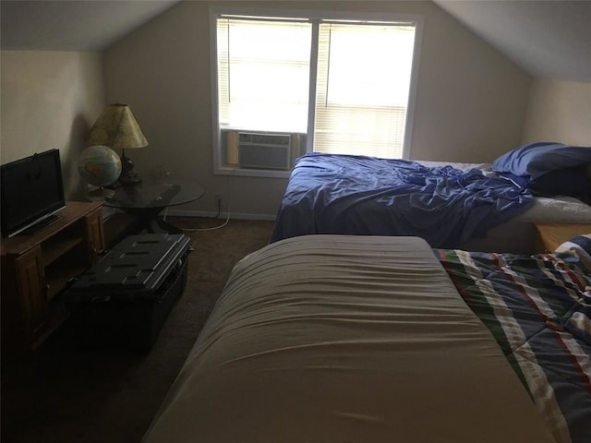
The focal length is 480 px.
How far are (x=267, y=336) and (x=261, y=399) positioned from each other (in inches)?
8.7

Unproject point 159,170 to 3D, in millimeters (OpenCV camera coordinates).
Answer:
(-1221, -460, 4320)

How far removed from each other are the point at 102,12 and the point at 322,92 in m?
1.85

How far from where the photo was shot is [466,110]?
4.14 m

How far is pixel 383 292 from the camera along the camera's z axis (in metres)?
1.51

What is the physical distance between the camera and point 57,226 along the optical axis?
8.37 ft

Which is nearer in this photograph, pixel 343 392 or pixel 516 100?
pixel 343 392

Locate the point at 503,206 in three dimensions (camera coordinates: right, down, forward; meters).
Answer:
(1.21, -0.09, 2.79)

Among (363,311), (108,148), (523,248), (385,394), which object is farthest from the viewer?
(108,148)

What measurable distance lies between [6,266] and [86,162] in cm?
129

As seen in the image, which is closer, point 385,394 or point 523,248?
point 385,394

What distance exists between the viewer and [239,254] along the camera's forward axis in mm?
3670

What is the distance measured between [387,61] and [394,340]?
334 cm

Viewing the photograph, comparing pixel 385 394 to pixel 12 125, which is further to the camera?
pixel 12 125

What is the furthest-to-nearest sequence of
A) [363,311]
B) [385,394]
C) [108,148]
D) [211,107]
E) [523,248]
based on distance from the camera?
[211,107] → [108,148] → [523,248] → [363,311] → [385,394]

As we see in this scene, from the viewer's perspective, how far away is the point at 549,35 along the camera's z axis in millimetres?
2893

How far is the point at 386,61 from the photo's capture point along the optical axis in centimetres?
410

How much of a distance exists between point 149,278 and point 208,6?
2.62m

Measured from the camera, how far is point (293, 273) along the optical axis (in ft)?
5.29

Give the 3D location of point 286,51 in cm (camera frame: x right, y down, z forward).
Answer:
(-7, -145, 410)

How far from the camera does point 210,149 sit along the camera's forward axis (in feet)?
14.2

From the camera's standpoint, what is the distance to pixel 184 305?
9.50 ft

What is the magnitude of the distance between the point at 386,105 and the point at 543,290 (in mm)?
2882
